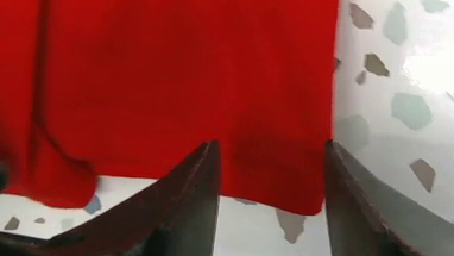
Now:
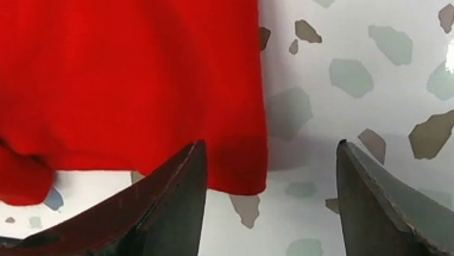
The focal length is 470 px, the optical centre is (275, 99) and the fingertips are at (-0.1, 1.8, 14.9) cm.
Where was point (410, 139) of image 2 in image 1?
out of view
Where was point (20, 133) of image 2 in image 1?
[74, 138]
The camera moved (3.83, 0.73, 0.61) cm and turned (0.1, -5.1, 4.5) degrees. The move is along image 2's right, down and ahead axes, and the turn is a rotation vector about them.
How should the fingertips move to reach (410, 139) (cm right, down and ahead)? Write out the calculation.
In image 1: out of view, so can't triangulate
Depth: about 15.8 cm
Right of the camera = (x - centre x) * depth / focal length = (410 - 275) * 15.8 / 470 = 4.5 cm
Down from the camera = (y - centre y) * depth / focal length = (139 - 99) * 15.8 / 470 = 1.3 cm
From the fingertips = (right, down, depth) - fingertips = (4.5, 1.3, 15.8) - (-0.1, 1.8, 14.9) = (4.6, -0.5, 0.9) cm
If I closed now, would that point be between the fingertips? maybe
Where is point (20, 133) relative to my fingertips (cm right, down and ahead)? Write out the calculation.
In image 1: (74, 138)
Lens distortion: small
With the camera's turn undone = (74, 138) rotated by (-0.1, 5.1, -4.5) degrees = (125, 151)
Shift in x = 125 - 20 = 105 px
Pixels from centre = 125 - 275 = -150 px
Depth = (focal length * move right - pixels from centre * move ahead) / shift = (470 * 3.83 - (-150) * 0.61) / 105 = (1800.1 - (-91.5)) / 105 = 1891.6 / 105 = 18.0 cm
Right of the camera = (x - centre x) * depth / focal length = (20 - 275) * 18.0 / 470 = -9.8 cm
Down from the camera = (y - centre y) * depth / focal length = (133 - 99) * 18.0 / 470 = 1.3 cm
From the fingertips = (right, down, depth) - fingertips = (-9.8, 1.3, 18.0) - (-0.1, 1.8, 14.9) = (-9.7, -0.5, 3.1) cm
If I closed now, would that point be between the fingertips? no
